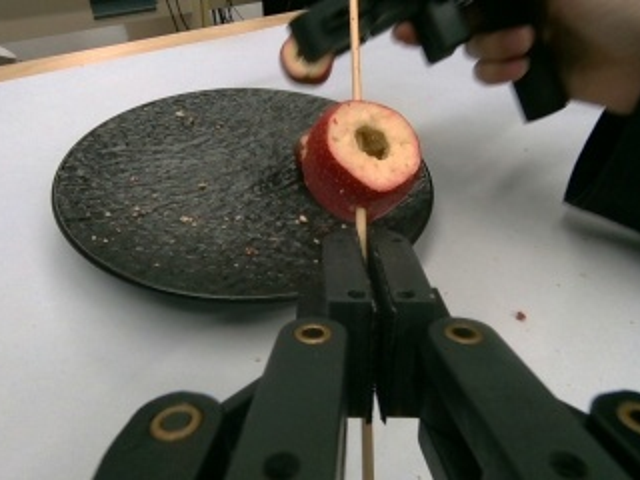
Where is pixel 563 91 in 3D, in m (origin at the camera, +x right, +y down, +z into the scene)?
(0.132, -0.081, 0.235)

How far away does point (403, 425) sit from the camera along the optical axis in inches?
6.71

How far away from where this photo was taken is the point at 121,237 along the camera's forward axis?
0.207 metres

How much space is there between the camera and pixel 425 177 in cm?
26.2

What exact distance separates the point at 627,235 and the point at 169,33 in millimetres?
1501

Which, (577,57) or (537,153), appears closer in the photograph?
(577,57)

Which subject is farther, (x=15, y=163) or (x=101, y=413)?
(x=15, y=163)

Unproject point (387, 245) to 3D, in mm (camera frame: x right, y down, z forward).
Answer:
(16, 1, 101)

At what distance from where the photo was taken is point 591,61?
0.221 m

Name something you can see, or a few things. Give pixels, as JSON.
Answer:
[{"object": "skewer", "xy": [355, 61]}]

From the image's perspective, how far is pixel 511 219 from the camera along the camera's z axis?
0.903 ft

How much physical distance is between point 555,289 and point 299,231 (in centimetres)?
14.0

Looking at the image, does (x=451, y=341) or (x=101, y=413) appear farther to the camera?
(x=101, y=413)

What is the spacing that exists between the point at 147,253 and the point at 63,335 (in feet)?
0.160

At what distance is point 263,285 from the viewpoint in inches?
7.50

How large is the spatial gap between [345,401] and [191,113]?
282 mm

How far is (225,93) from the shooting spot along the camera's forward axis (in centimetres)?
32.2

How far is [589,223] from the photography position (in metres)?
0.277
